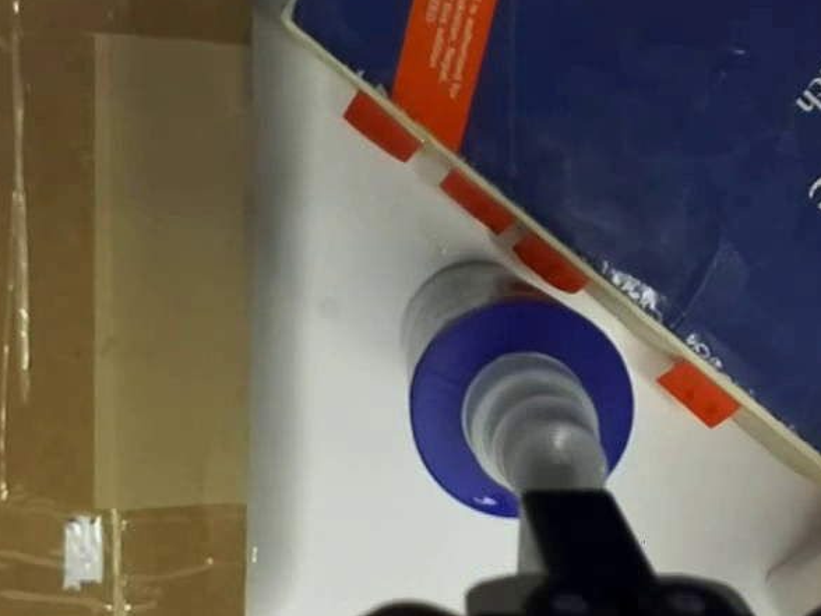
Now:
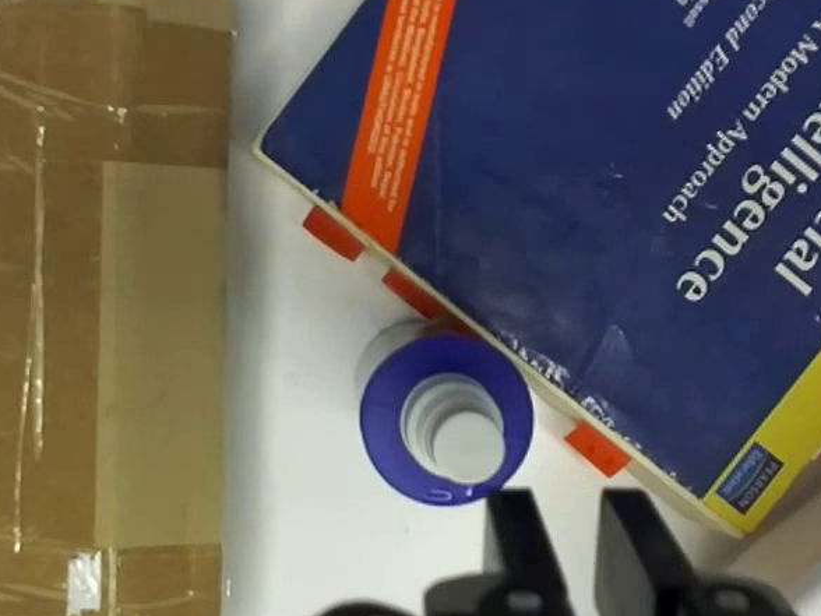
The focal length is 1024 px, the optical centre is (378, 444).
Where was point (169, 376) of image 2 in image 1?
[181, 304]
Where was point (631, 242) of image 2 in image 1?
[754, 138]
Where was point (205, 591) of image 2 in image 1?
[227, 559]
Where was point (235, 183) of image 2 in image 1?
[260, 65]
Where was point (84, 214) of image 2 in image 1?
[73, 101]
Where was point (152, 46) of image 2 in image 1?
out of view
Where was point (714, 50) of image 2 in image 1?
out of view
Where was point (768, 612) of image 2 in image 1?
on the gripper
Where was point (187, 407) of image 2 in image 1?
[203, 342]
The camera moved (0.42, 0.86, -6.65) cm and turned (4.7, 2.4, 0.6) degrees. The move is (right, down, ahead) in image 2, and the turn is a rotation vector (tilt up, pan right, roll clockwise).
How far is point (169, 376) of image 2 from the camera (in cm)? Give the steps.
In image 1: (181, 304)
Lens distortion: small
Without the rotation = (181, 304) rotated by (-4.7, -2.4, -0.6) degrees = (137, 390)
Disparity in x = 137 − 169 = -32 px
Pixels from centre = 137 − 378 = -241 px
Depth = (focal length × move right − pixels from centre × move ahead) ÷ disparity = (1024 × 0.42 − (-241) × (-6.65)) ÷ (-32) = (430.08 − 1602.65) ÷ (-32) = -1172.57 ÷ (-32) = 36.6 cm
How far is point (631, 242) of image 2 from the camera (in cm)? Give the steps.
In image 1: (754, 138)
Lens distortion: small
Without the rotation = (754, 138) rotated by (-4.7, -2.4, -0.6) degrees = (696, 228)
Disparity in x = 696 − 631 = 65 px
Pixels from centre = 696 − 378 = 318 px
Depth = (focal length × move right − pixels from centre × move ahead) ÷ disparity = (1024 × 0.42 − 318 × (-6.65)) ÷ 65 = (430.08 − (-2114.7)) ÷ 65 = 2544.78 ÷ 65 = 39.2 cm
